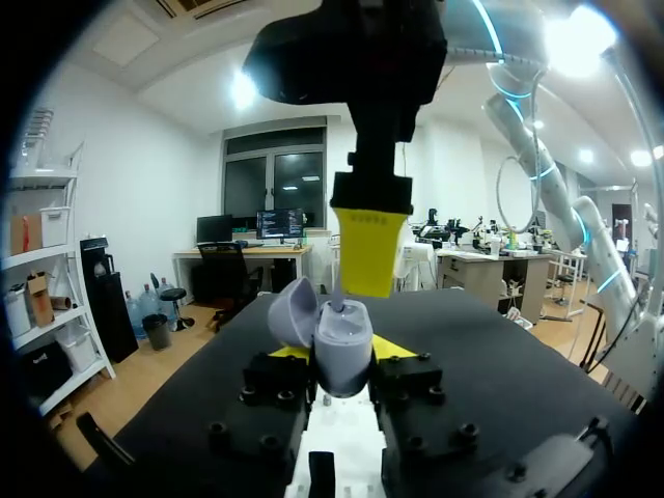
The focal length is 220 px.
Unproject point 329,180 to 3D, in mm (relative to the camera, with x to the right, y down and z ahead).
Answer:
(-165, -974, 2768)

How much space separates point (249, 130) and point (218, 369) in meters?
3.388

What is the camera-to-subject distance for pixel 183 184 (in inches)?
84.92

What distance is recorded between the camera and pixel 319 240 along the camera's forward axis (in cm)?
266.5

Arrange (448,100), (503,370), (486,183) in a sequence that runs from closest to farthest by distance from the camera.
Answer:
1. (503,370)
2. (448,100)
3. (486,183)

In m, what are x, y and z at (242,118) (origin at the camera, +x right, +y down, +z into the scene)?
(-1.355, -1.837, 2.330)

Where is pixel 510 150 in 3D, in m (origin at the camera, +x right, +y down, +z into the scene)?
(2.662, -1.620, 2.378)

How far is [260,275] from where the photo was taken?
194.7 cm

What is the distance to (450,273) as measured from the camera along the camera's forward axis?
5.295ft

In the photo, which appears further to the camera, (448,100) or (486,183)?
(486,183)

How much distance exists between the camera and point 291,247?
7.044 ft

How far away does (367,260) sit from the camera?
7.8 cm

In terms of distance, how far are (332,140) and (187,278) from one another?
2649mm

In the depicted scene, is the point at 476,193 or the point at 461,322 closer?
the point at 461,322

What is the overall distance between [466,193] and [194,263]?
146.49 inches

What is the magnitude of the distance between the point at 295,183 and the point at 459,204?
2.251 meters

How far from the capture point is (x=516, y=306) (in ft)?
4.768

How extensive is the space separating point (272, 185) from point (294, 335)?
3.154 metres

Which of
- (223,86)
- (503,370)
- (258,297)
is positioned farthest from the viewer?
(223,86)

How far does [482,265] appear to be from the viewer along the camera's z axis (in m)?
1.354

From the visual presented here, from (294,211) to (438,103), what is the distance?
2.243 meters

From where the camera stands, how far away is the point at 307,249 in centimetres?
213.9

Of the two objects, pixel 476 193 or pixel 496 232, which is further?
pixel 476 193
